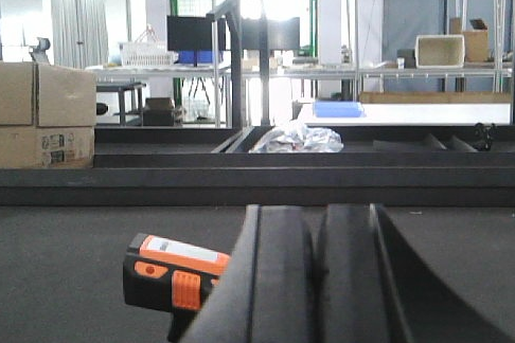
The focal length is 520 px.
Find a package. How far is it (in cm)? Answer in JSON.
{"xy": [33, 108], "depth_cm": 107.9}
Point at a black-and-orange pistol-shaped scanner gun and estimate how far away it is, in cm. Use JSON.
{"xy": [170, 275], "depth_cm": 39.9}
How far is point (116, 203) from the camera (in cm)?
106.8
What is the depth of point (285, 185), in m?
1.049
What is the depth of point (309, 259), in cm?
9.1
